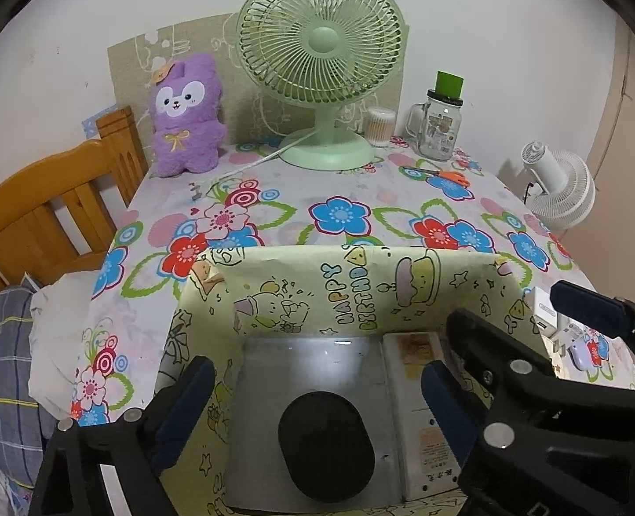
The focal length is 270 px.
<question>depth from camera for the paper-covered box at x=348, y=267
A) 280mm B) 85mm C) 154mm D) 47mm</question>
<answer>C</answer>
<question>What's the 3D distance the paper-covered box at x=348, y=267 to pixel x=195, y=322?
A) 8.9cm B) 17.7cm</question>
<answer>A</answer>
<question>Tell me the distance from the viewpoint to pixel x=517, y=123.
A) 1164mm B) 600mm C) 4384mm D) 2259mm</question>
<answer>B</answer>
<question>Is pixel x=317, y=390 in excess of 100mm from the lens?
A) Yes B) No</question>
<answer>A</answer>
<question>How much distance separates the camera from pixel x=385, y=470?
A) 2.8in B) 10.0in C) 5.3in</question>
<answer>C</answer>
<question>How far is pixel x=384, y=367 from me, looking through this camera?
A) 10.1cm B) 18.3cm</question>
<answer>B</answer>
